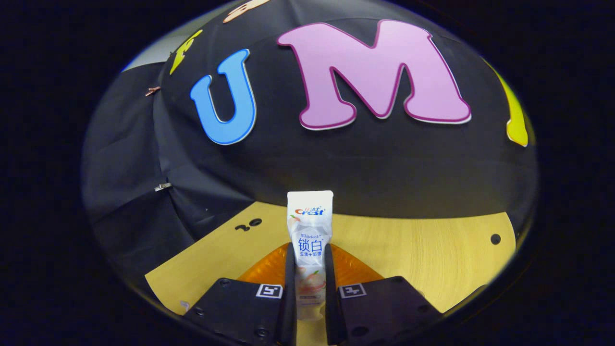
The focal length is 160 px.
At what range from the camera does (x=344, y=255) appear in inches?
4.31

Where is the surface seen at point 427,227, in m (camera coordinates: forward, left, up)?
(0.343, -0.363, -0.169)

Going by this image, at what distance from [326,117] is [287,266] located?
295 millimetres

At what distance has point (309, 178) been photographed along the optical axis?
1.452 ft

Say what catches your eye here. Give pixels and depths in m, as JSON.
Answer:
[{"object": "toothpaste", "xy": [309, 235], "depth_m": 0.124}]

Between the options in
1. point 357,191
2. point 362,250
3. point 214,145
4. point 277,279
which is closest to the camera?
point 277,279

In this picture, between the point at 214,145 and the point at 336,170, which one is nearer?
the point at 336,170

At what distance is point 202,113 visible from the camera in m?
0.404

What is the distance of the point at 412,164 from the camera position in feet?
0.961

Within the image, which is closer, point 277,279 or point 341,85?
point 277,279

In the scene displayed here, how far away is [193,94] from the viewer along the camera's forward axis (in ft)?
1.201

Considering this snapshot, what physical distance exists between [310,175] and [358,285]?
37.9 cm

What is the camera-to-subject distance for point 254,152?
445 millimetres

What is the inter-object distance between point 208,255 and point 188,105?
0.638m

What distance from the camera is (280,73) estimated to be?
26.0cm

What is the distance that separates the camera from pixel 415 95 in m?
0.195

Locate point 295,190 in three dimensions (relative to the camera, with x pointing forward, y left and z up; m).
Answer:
(0.514, 0.041, -0.049)

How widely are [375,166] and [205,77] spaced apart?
594 millimetres
